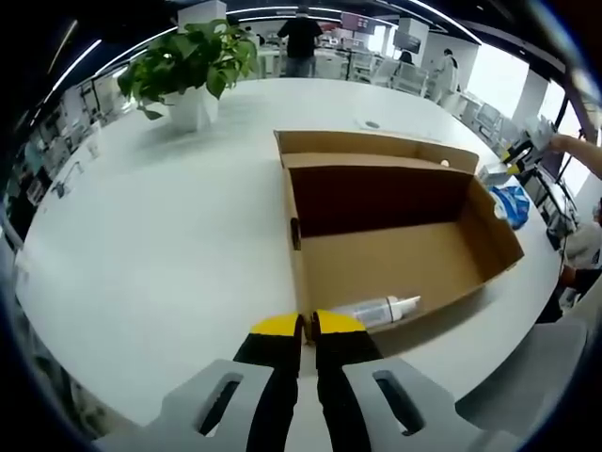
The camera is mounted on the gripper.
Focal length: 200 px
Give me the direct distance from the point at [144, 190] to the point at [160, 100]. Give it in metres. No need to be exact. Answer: The direct distance between the point at [144, 190] and the point at [160, 100] works out to 0.21 m.
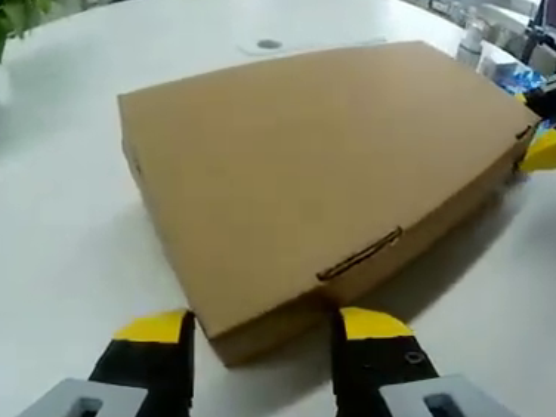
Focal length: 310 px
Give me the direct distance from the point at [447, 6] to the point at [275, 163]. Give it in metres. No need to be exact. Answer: The direct distance between the point at [447, 6] and the point at [275, 163] works out to 4.85 m.
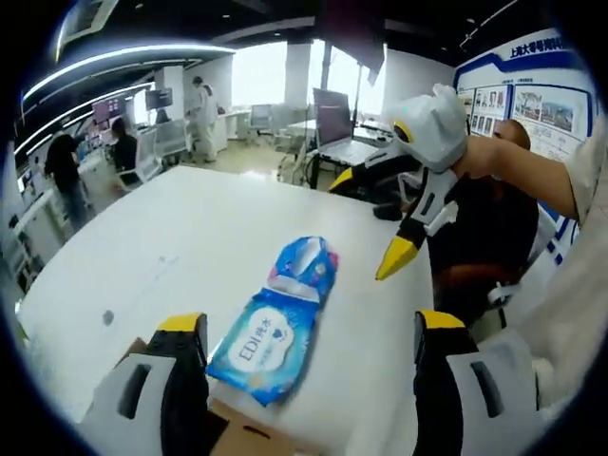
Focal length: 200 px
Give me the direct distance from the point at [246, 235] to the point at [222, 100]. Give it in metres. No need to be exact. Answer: The direct distance between the point at [246, 235] and the point at [222, 100] works out to 5.23 m.
